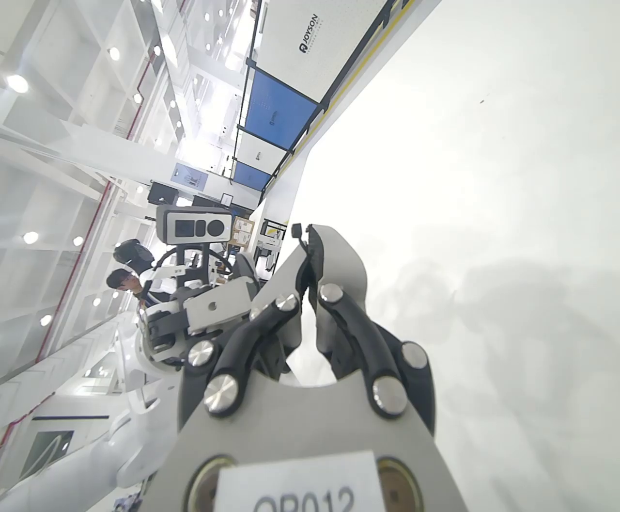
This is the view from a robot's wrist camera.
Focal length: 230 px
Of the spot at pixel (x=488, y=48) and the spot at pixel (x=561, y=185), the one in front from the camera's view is the spot at pixel (x=561, y=185).
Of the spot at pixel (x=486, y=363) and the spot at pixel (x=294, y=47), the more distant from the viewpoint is the spot at pixel (x=294, y=47).
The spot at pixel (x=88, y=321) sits 591.4 cm from the camera.
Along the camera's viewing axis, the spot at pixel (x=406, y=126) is 29.9 cm out.
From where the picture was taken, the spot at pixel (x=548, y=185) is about 14.4 cm away.
